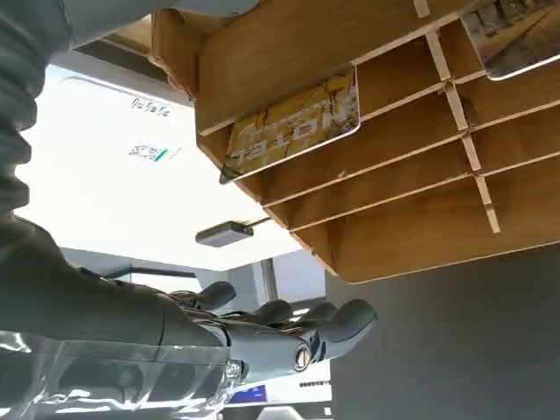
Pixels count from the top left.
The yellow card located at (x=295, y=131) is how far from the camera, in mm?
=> The depth is 132 millimeters.
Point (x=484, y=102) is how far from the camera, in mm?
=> The depth is 159 millimeters.
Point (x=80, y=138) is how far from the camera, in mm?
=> The depth is 251 millimeters.
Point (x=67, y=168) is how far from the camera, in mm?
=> The depth is 291 millimeters.
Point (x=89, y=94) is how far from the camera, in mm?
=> The depth is 209 millimeters.
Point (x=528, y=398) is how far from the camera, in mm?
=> The depth is 240 millimeters.
